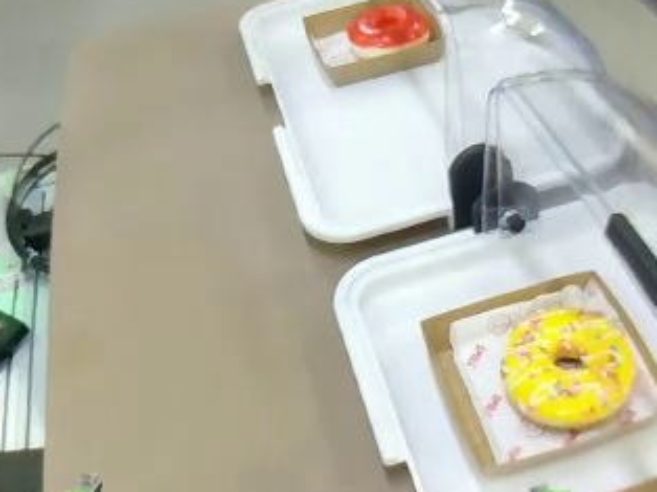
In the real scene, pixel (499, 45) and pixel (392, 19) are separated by thirty-five centimetres, point to point.
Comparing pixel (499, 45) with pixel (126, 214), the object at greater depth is pixel (126, 214).
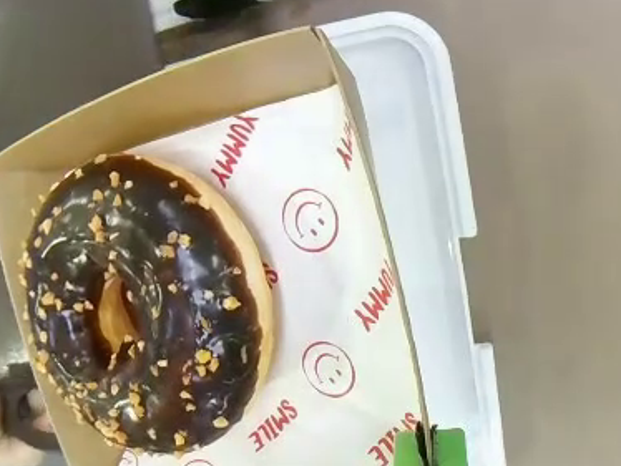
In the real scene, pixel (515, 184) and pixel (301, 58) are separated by thirty-six centimetres, point to point.
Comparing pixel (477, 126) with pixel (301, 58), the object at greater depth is pixel (477, 126).
